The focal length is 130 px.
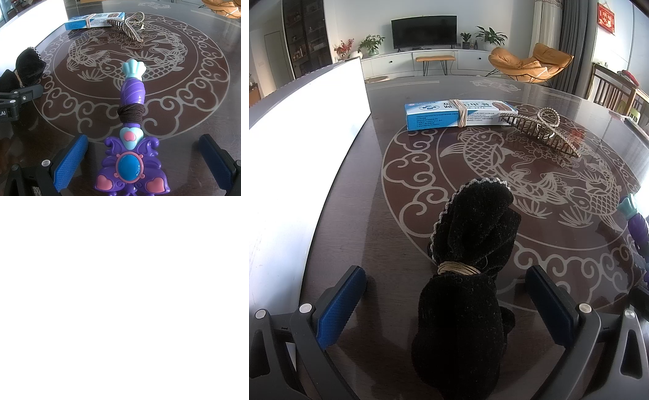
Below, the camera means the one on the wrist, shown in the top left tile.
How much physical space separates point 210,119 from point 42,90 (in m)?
0.22

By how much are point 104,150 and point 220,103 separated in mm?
141

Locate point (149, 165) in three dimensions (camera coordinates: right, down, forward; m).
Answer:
(0.020, 0.049, 0.084)

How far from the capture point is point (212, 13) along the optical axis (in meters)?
0.32

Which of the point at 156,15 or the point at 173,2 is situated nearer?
the point at 156,15

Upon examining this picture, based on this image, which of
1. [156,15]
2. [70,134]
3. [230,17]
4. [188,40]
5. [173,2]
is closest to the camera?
[70,134]

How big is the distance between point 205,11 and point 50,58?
0.52m

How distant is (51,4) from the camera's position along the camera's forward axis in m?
0.27

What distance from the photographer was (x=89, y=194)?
9.3 cm

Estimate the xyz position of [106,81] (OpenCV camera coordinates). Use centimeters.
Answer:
(-1.8, -2.1, 16.7)

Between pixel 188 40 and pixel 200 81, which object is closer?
pixel 200 81

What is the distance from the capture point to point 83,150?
0.11 meters

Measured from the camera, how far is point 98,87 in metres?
0.16

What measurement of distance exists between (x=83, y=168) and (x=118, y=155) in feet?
0.15

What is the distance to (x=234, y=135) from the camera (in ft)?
0.32

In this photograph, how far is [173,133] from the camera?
0.12 metres

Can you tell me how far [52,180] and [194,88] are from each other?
0.17m

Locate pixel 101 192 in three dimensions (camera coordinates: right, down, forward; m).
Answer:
(-0.021, 0.083, 0.093)

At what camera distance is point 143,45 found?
0.21m

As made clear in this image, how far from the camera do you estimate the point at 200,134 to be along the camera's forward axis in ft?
0.36

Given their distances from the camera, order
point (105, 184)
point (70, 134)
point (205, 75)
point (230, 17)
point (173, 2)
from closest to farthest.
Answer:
point (105, 184) < point (70, 134) < point (205, 75) < point (230, 17) < point (173, 2)

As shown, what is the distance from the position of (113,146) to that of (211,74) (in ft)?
0.53

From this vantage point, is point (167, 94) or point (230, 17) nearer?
point (167, 94)
